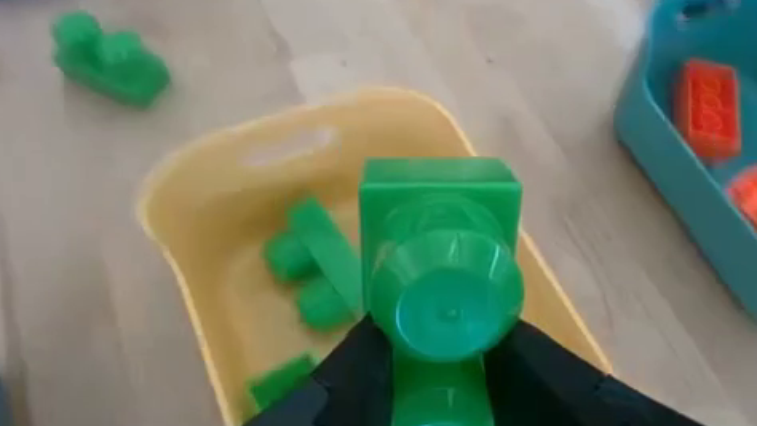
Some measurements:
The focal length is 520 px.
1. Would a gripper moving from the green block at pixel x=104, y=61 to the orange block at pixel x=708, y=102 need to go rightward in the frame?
yes
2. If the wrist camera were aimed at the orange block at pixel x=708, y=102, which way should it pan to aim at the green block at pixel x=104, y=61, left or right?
left
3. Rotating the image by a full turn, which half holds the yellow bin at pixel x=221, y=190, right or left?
left
